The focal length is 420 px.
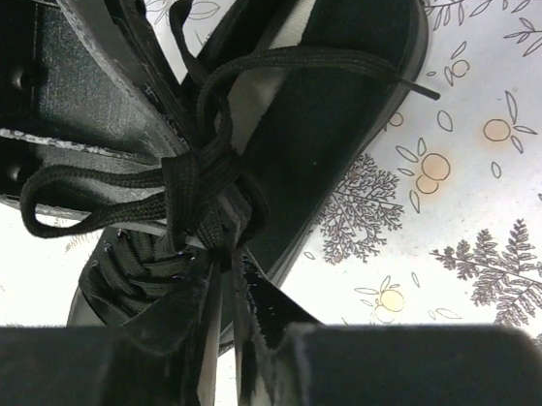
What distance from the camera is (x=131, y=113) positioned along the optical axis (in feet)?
0.397

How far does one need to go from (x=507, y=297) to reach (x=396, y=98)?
0.087m

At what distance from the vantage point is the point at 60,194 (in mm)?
130

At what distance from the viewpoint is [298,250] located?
0.203 meters

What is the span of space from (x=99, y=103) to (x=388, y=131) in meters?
0.114

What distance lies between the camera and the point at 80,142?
122mm

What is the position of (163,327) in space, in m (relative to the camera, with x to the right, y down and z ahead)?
(-0.020, 0.023, 0.075)

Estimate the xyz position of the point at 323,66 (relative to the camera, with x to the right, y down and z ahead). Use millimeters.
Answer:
(16, -43, 133)

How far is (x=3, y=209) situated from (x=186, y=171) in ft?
0.870

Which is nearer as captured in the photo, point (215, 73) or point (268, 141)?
point (215, 73)

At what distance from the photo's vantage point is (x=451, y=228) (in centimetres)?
17.4

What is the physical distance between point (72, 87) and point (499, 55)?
14.7 cm

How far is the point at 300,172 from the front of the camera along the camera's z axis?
0.158 meters

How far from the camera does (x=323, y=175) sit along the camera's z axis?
0.523 ft

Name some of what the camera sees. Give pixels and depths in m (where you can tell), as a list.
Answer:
- bunched lace [201,182]
- shoe [327,109]: 0.149 m

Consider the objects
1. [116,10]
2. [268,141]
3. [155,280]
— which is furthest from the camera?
[155,280]

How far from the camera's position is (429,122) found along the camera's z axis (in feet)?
0.560

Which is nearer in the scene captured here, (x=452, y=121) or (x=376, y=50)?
(x=376, y=50)
